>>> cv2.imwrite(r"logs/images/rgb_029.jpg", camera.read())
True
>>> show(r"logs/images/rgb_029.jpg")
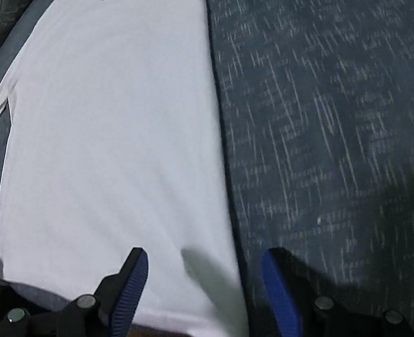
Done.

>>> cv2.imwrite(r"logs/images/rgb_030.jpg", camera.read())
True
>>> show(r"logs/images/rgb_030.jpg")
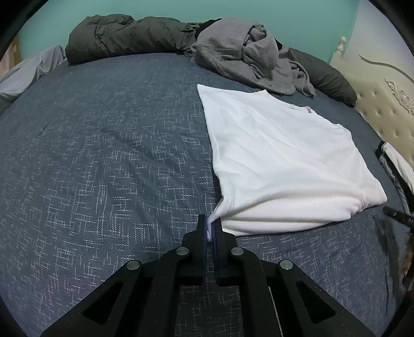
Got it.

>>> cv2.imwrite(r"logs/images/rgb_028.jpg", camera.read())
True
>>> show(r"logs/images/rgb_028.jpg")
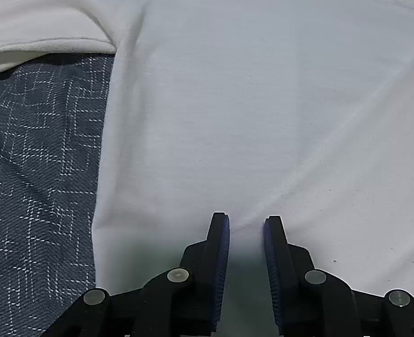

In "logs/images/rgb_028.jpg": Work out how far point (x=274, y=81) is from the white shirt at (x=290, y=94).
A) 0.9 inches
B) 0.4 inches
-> B)
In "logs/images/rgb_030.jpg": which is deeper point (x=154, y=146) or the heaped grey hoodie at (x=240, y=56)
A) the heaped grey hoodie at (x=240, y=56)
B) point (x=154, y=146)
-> A)
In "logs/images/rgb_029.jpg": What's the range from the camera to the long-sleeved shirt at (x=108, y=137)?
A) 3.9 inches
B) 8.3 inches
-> B)
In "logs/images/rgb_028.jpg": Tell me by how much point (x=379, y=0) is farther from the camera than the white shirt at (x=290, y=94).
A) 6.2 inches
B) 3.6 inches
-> B)
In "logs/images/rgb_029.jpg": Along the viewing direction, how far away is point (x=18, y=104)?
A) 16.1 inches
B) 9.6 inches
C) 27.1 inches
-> A)
